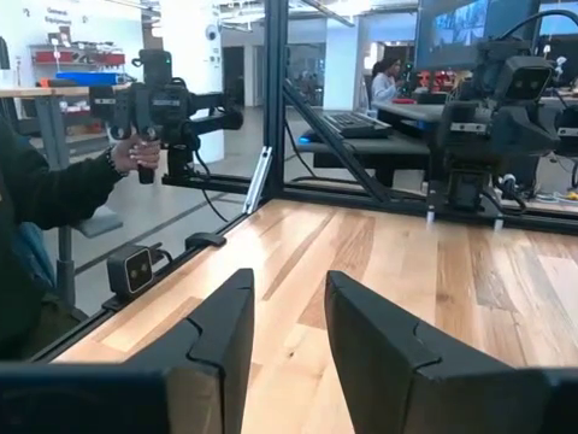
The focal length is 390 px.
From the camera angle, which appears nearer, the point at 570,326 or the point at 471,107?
the point at 570,326

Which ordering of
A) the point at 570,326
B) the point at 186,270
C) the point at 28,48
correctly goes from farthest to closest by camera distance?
the point at 28,48
the point at 186,270
the point at 570,326

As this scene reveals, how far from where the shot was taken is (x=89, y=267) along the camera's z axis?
2.18 meters

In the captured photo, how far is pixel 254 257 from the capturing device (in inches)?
21.89

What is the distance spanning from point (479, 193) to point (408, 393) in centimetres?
71.2

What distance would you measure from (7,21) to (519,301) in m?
4.83

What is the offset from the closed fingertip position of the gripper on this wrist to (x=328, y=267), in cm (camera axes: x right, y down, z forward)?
(5.1, 4.8, 42.5)

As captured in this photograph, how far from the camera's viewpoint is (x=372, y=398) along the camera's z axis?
7.6 centimetres

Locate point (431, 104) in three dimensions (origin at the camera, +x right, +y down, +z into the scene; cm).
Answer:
(51.4, -41.0, 147.9)

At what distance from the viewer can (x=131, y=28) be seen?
178.18 inches

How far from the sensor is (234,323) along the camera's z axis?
7.2cm

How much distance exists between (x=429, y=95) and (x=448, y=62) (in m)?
0.28

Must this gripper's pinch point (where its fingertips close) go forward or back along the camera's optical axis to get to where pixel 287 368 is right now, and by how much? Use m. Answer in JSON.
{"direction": "forward", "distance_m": 0.236}

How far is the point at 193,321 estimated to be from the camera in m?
0.07

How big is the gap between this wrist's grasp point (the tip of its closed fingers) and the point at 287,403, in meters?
0.23

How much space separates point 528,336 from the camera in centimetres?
40.4

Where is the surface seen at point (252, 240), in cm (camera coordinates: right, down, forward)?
(-5.9, 3.7, 61.3)

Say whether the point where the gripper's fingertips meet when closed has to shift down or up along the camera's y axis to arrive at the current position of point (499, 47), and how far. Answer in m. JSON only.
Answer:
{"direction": "up", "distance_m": 0.256}

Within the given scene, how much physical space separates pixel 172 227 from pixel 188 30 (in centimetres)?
250.8

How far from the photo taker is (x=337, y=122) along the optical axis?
52.08 inches

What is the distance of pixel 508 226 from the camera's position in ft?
2.27

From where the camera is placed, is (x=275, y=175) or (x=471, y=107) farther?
(x=275, y=175)

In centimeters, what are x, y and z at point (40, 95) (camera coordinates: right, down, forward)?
(-198.2, -96.6, 294.3)

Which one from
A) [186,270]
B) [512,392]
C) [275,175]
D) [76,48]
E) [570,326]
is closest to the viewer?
[512,392]

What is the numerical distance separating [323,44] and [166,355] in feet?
17.10

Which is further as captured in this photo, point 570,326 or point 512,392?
point 570,326

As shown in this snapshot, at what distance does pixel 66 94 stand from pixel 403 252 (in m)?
3.45
